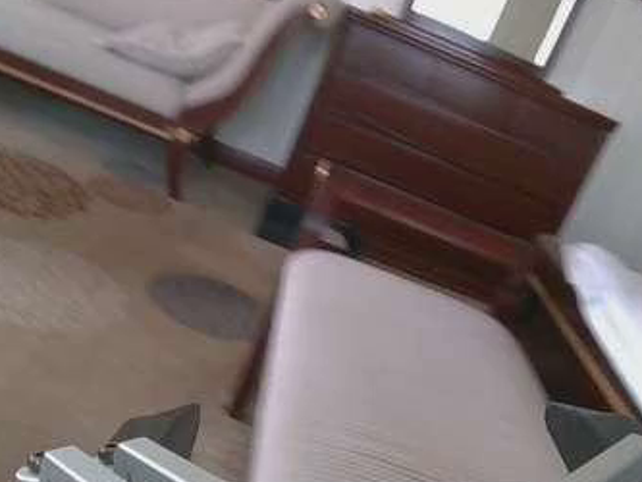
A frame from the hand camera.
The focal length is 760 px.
- What is the depth value of the point at (41, 255) in m?
- That's 1.99m.
- What is the depth value of the point at (531, 70) in m?
- That's 3.29m.
- What is the depth value of the point at (135, 72) in m?
- That's 2.65m.
- What is the depth value of the point at (438, 95) in m?
- That's 2.91m.
- What is the depth value of the point at (527, 317) in m?
- That's 1.70m.
- What is the depth value of the point at (145, 388) in m?
- That's 1.63m.
